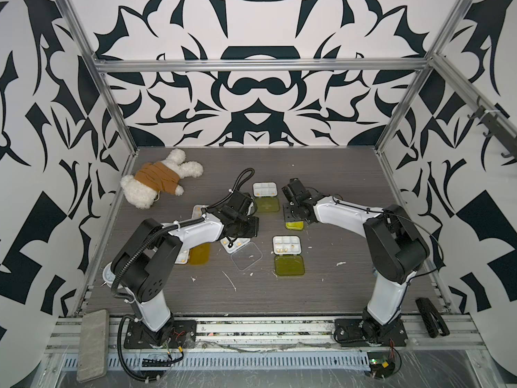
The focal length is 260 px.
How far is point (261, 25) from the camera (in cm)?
86.1
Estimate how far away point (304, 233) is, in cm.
96.1
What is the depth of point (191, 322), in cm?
76.6
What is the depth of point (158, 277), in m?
0.47
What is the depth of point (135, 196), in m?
0.97
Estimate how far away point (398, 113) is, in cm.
110.6
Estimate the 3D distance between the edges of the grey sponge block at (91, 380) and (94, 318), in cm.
14.3
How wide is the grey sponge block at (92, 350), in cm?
8.0
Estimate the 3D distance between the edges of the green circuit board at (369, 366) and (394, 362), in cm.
6.8
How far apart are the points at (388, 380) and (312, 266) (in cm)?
34.2
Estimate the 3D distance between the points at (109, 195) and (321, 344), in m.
0.94
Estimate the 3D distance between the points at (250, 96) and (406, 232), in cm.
76.3
